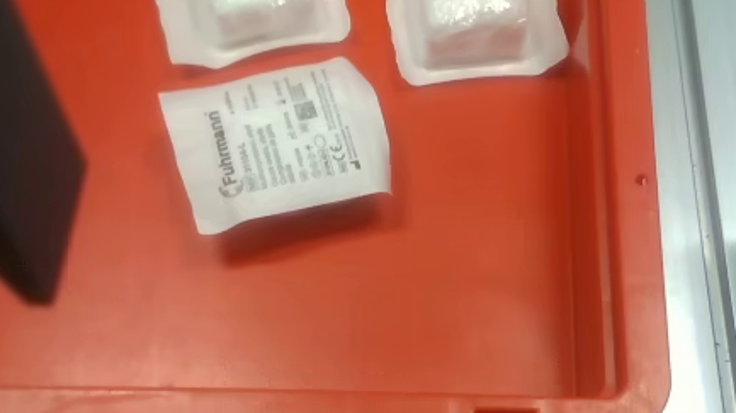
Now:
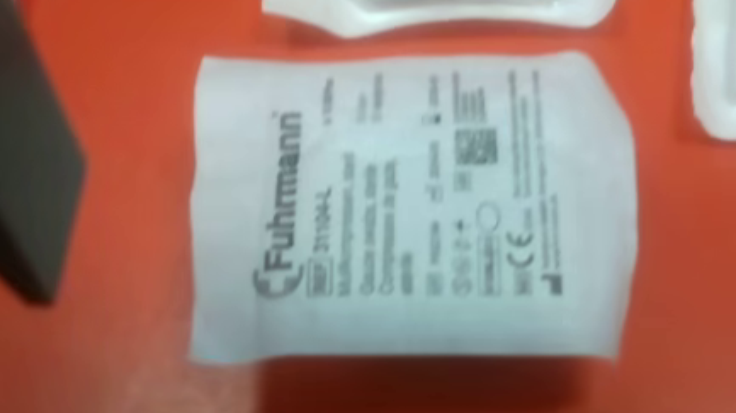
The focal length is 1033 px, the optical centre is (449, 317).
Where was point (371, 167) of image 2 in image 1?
[259, 129]
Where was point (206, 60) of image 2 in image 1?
[160, 94]
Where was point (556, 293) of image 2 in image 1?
[358, 168]
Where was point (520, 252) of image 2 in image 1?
[338, 153]
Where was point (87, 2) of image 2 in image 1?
[65, 76]
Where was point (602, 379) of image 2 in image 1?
[385, 205]
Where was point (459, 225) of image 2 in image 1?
[308, 147]
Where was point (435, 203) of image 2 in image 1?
[294, 139]
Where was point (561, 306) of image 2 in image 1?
[362, 174]
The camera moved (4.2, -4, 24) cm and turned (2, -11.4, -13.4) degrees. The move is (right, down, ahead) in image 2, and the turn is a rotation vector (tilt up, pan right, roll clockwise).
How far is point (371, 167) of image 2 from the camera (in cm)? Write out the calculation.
Same point in image 1: (259, 129)
Lens distortion: small
Without the rotation = (259, 129) rotated by (-2, 11.4, 13.4) degrees = (509, 154)
Parallax in x = 509 − 371 = 138 px
Pixels from centre = 509 − 449 = 60 px
Depth = (focal length × move right − pixels from centre × move ahead) ÷ parallax = (1033 × 4.2 − 60 × 24) ÷ 138 = (4338.6 − 1440) ÷ 138 = 2898.6 ÷ 138 = 21.0 cm
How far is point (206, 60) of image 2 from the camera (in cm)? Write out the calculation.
Same point in image 1: (160, 94)
Lens distortion: small
Without the rotation = (160, 94) rotated by (-2, 11.4, 13.4) degrees = (425, 102)
Parallax in x = 425 − 206 = 219 px
Pixels from centre = 425 − 449 = -24 px
Depth = (focal length × move right − pixels from centre × move ahead) ÷ parallax = (1033 × 4.2 − (-24) × 24) ÷ 219 = (4338.6 − (-576)) ÷ 219 = 4914.6 ÷ 219 = 22.4 cm
